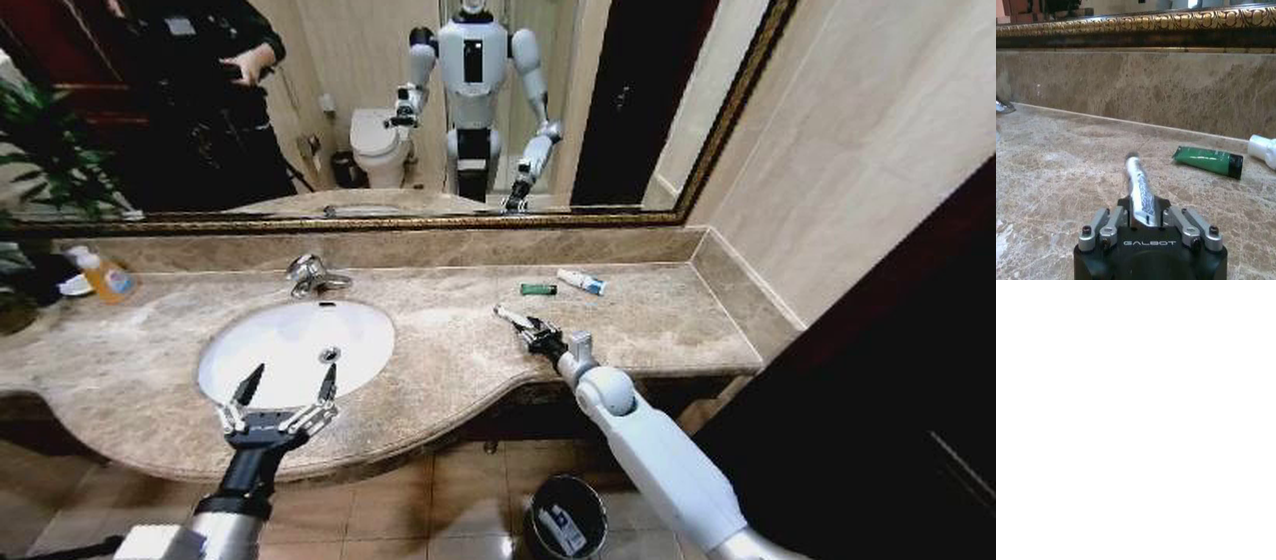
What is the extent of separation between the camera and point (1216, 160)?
28.0 cm

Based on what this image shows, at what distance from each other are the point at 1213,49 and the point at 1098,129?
0.880 feet

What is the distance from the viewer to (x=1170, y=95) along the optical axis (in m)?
0.412

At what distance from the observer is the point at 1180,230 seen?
145mm

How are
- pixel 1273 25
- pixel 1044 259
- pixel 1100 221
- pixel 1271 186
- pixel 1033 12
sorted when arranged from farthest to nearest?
pixel 1033 12 > pixel 1273 25 > pixel 1271 186 > pixel 1044 259 > pixel 1100 221

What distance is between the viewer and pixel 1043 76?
559mm

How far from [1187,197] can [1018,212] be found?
20.9 cm

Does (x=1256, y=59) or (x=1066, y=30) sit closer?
(x=1256, y=59)

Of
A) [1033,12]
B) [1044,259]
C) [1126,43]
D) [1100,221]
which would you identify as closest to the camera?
[1100,221]

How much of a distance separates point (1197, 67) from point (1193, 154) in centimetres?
15.1

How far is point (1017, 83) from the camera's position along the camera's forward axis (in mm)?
606

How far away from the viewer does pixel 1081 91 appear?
50.7 centimetres

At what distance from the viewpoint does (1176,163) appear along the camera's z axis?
12.16 inches

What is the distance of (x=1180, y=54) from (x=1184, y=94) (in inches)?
2.44

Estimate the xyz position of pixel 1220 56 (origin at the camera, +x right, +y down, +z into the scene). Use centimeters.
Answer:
(15.7, -11.7, 35.7)

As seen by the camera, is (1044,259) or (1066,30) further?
(1066,30)

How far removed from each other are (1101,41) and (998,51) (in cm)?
41.9

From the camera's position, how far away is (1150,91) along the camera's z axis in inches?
16.84

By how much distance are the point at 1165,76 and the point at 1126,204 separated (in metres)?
0.279

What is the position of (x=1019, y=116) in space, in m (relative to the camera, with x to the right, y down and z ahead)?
(-0.325, -0.049, 0.519)

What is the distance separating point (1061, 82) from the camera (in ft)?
1.741

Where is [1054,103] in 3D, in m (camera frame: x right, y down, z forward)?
(-0.242, -0.081, 0.557)

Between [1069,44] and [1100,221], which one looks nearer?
[1100,221]
